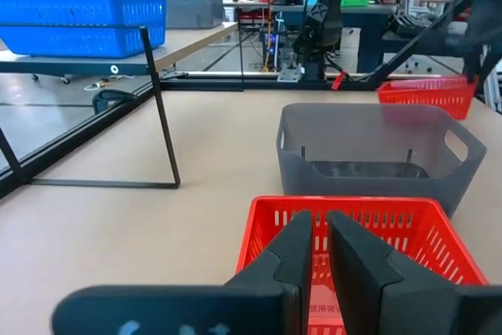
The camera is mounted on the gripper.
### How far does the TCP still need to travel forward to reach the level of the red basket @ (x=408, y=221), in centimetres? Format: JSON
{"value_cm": 13.0}

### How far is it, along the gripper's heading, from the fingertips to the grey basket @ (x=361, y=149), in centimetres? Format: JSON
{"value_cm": 30.6}

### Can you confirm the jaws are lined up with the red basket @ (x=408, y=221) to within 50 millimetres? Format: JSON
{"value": false}

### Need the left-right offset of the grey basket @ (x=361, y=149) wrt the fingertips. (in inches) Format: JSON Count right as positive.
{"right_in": 3.3}

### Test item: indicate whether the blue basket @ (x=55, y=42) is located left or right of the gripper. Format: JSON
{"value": "left"}

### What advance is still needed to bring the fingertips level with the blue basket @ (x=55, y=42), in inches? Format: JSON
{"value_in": 10.9}

